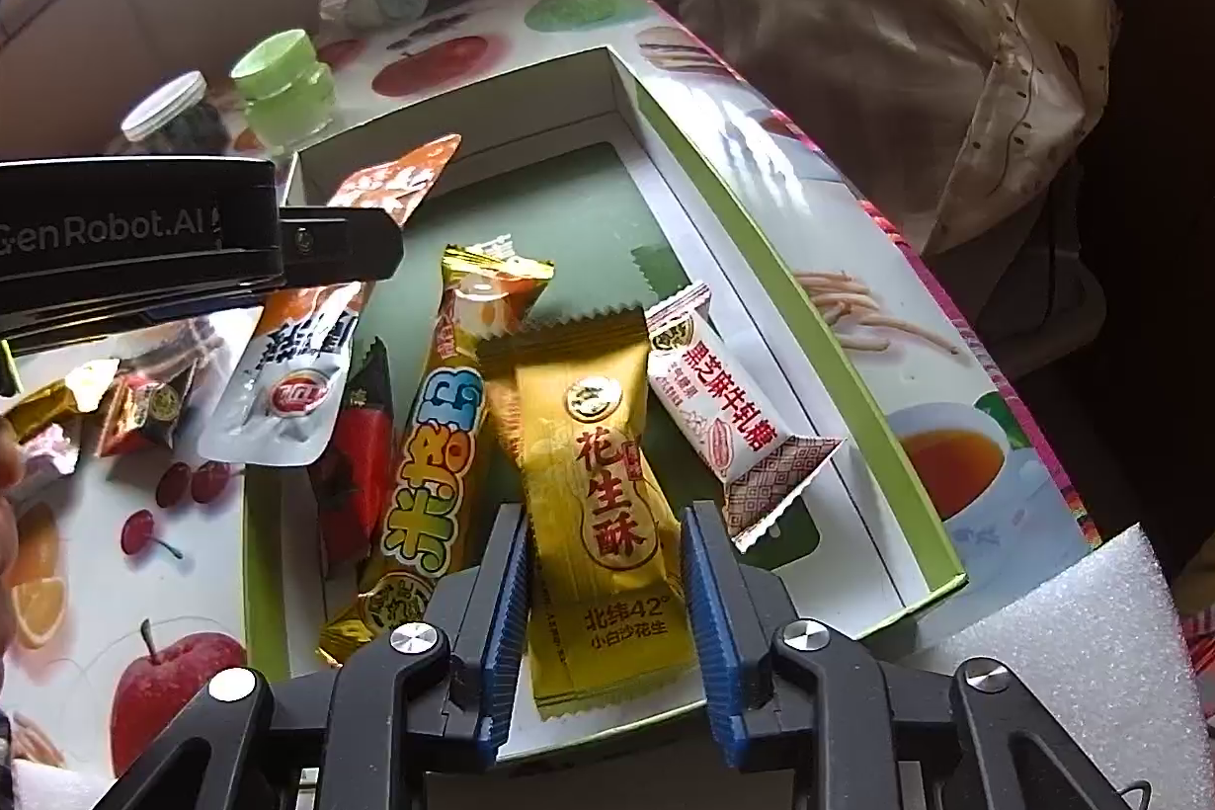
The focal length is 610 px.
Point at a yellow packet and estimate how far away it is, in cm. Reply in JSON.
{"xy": [567, 388], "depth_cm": 12.9}
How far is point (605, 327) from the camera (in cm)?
13.5
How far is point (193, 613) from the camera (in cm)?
15.1
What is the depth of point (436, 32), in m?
0.40
